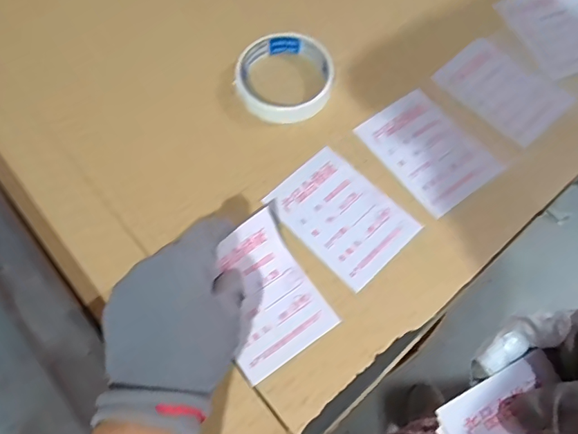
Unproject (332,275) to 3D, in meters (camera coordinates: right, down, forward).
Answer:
(0.033, 0.044, 0.345)

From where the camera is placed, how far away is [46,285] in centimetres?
32.1

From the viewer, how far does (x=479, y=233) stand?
1.183 feet

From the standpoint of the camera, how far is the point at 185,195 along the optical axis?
14.71 inches

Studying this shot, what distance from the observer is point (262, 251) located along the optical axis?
0.34m

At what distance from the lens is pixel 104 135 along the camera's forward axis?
400mm

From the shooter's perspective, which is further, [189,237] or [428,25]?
[428,25]

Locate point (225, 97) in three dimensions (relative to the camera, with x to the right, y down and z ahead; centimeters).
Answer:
(-5.9, -11.0, 42.0)

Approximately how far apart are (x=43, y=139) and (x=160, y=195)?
0.12 meters

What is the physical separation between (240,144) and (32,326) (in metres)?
0.21

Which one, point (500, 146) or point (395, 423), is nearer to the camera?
point (500, 146)

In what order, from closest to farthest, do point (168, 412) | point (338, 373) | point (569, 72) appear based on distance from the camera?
point (168, 412)
point (338, 373)
point (569, 72)

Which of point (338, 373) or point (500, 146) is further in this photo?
point (500, 146)

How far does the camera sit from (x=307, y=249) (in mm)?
352

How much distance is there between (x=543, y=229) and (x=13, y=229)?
4.526ft

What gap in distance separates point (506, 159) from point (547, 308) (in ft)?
3.67

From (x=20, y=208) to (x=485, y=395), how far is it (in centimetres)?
36.2

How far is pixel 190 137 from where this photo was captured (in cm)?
39.9

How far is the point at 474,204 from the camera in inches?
14.58

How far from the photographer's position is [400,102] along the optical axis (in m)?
0.41

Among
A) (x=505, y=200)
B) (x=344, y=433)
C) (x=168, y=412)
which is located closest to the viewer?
(x=168, y=412)

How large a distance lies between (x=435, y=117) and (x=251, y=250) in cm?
20.4

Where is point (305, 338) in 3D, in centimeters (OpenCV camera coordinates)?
(1.2, 8.7, 32.7)
